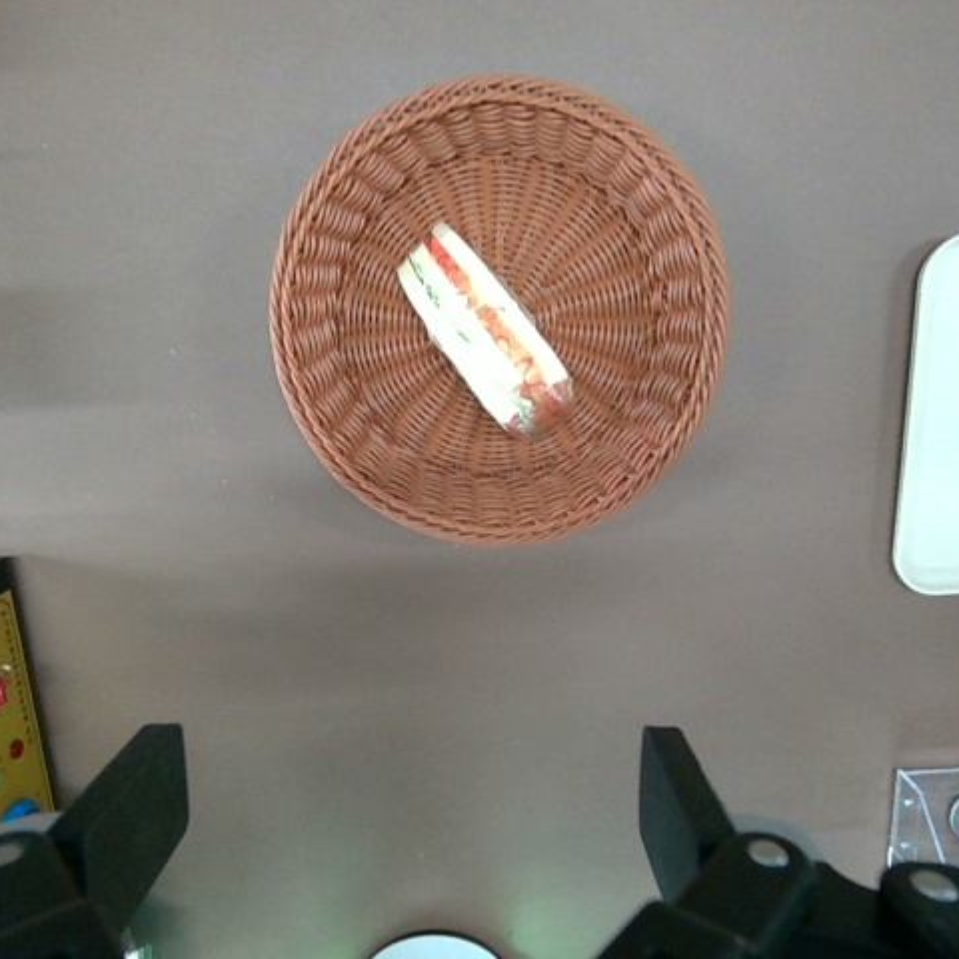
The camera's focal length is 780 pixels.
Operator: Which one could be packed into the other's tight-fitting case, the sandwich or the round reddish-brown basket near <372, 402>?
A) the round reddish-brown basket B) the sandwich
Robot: B
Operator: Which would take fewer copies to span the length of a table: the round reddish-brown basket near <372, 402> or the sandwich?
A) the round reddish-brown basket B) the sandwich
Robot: A
